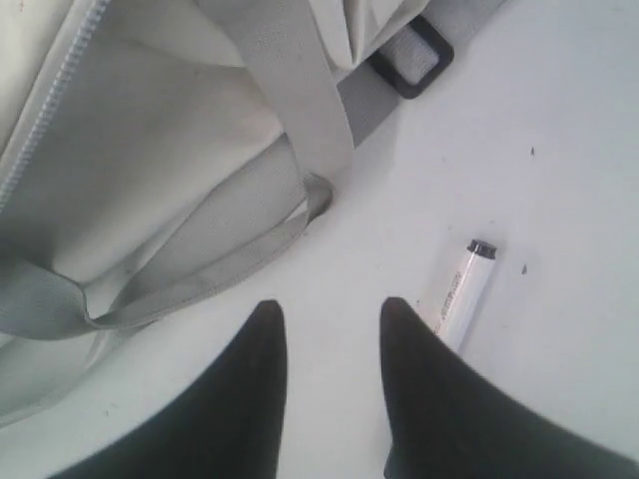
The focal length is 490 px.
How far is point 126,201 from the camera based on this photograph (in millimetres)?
255

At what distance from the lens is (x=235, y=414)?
2.87 inches

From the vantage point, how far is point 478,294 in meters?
0.25

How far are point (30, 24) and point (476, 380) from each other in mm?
146

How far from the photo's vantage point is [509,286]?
250 millimetres

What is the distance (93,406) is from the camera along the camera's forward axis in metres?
0.30

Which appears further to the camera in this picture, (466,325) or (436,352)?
(466,325)

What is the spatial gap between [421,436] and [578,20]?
224 mm

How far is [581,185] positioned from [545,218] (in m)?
0.02

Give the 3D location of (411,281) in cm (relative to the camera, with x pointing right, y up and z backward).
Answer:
(4.9, -3.4, -25.9)

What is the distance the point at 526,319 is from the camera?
9.82 inches

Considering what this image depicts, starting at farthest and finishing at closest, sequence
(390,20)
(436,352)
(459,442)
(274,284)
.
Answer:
1. (274,284)
2. (390,20)
3. (436,352)
4. (459,442)

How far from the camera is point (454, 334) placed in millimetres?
255

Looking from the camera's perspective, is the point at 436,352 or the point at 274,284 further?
the point at 274,284

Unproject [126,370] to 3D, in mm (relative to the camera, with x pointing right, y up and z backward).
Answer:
(-115, -92, -298)

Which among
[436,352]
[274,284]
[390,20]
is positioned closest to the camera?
[436,352]

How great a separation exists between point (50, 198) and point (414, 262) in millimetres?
185

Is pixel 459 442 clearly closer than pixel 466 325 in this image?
Yes

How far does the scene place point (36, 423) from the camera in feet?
1.03

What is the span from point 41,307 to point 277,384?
0.19m

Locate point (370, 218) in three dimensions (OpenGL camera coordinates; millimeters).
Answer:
(28, 0, -259)

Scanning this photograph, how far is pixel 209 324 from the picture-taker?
285 mm
